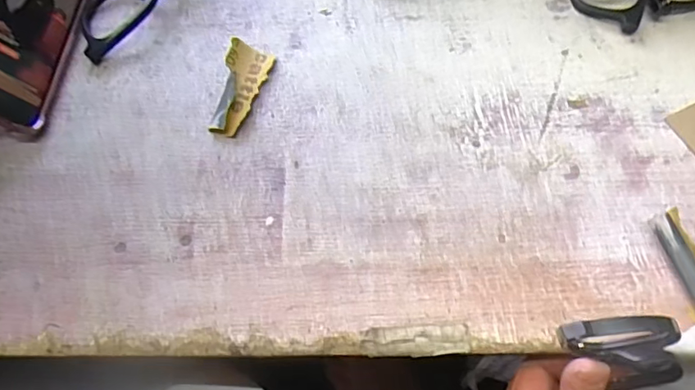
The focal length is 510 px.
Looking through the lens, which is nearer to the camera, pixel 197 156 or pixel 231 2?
pixel 197 156

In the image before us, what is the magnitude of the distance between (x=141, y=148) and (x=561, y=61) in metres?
0.275

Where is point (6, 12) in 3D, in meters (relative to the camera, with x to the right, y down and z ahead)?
(-0.209, -0.112, 0.309)

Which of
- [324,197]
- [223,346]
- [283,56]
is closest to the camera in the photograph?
[223,346]

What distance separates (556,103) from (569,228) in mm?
83

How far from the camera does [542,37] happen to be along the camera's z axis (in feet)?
1.107

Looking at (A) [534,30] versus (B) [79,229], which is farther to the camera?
(A) [534,30]

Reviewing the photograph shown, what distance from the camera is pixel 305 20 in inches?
13.75

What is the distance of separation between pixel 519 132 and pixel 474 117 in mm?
29

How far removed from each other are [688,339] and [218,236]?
259 mm

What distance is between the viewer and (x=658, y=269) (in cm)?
27.7

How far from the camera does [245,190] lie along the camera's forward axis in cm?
30.2

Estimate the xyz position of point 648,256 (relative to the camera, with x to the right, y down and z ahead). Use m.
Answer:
(0.167, 0.034, 0.280)

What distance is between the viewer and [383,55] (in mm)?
335

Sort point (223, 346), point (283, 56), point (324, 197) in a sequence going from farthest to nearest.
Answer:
1. point (283, 56)
2. point (324, 197)
3. point (223, 346)

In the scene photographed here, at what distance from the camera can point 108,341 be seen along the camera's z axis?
271 millimetres

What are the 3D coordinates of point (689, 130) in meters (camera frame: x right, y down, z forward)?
(0.208, -0.039, 0.307)

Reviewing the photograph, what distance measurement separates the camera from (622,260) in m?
0.280

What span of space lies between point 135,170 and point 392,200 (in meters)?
0.158

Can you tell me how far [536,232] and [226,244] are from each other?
0.579 feet

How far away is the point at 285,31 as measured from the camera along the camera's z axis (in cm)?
34.7

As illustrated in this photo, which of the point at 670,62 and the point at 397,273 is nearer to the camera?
the point at 397,273

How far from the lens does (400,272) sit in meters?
0.281
